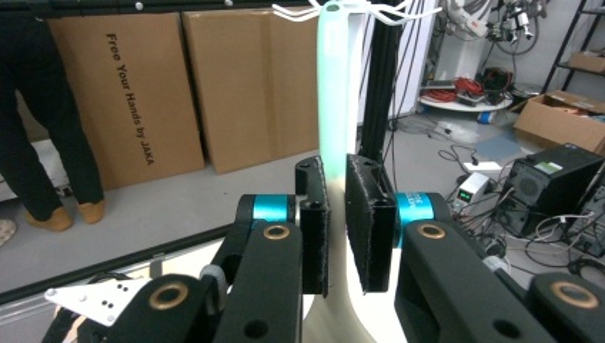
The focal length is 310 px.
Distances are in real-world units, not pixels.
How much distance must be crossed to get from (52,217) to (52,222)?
24 mm

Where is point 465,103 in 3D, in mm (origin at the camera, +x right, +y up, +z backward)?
(1363, 561, -2568)

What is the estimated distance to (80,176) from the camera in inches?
57.53

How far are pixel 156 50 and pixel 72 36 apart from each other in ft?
1.123

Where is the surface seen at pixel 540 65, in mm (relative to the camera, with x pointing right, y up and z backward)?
(2066, 920, -2670)

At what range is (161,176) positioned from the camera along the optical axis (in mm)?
1896

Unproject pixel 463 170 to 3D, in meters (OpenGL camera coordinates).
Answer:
(1.044, 0.002, -2.004)

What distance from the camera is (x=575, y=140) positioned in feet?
6.648

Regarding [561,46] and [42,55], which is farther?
[561,46]

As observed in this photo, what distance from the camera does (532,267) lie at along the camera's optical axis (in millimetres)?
1350

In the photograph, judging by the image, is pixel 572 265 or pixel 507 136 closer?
pixel 572 265

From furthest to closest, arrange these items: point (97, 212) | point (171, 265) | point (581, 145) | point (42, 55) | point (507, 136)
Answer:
point (507, 136), point (581, 145), point (97, 212), point (42, 55), point (171, 265)

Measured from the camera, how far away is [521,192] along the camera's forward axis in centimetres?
141.9

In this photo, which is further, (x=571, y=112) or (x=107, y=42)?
(x=571, y=112)

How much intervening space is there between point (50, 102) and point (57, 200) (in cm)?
51.2

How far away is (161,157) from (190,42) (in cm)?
69.5

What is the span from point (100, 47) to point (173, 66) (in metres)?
0.324

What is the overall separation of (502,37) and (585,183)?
162.8 centimetres

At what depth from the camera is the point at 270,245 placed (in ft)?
0.207

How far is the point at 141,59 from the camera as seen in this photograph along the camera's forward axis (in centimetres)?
153.6

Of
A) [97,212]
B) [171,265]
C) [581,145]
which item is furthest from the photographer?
[581,145]

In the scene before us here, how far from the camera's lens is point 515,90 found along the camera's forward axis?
2694 mm

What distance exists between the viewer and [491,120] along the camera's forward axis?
8.559 ft
